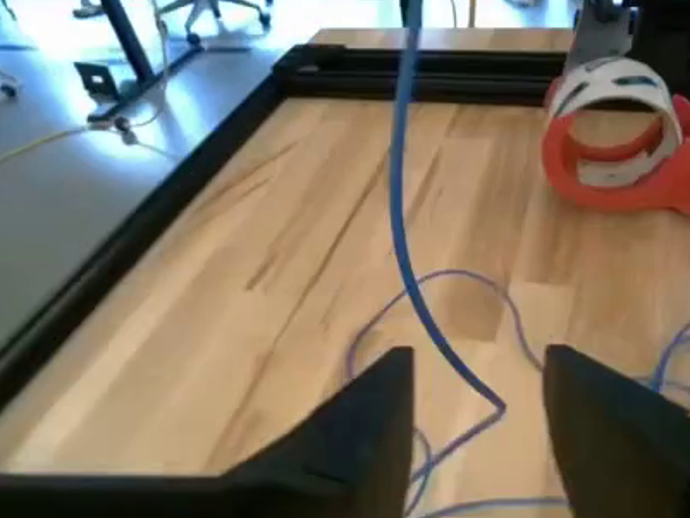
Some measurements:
Estimate the true distance between the spot at 369,468 and the spot at 350,186. (in meters)
My estimate is 0.40 metres.
what depth is the spot at 21,105 at
(in meters)
2.91 metres, roughly.
Need to know the nearer one: the spot at 369,468 or the spot at 104,203.
That would be the spot at 369,468.
Measure the straight-line distance from the spot at 104,203 to the spot at 62,171. (in meters)
I'd say 0.38 metres.
Is the spot at 62,171 nearer to the camera than the spot at 274,203, or the other way round?
The spot at 274,203, by the look of it.
For my depth test, please say which of the spot at 350,186 and the spot at 83,186 is the farther object.
The spot at 83,186 is further.
Compute the norm of the vector from the spot at 274,203 to the spot at 83,186. (in meters)
About 2.02 metres apart.
